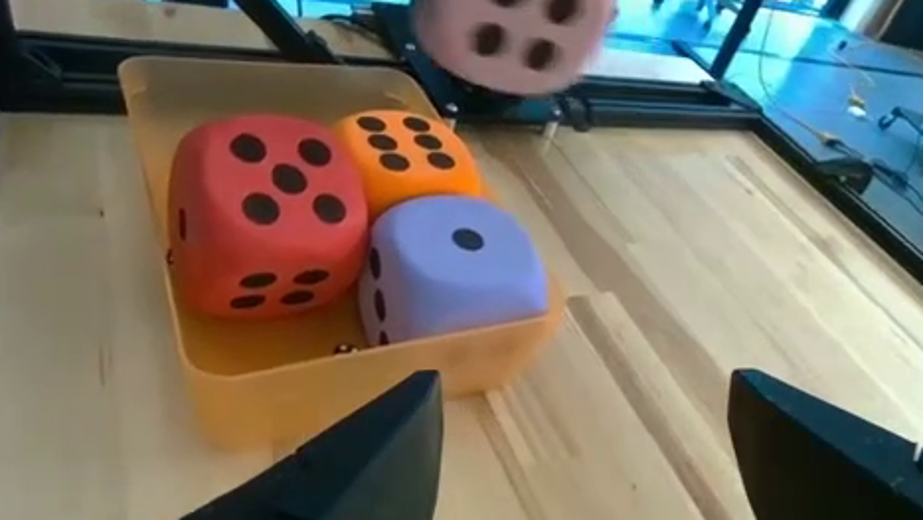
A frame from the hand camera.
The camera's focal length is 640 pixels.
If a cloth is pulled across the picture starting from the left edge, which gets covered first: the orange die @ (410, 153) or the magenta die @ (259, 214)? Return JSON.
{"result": "the magenta die"}
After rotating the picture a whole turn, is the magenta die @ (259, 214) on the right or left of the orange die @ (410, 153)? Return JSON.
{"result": "left"}
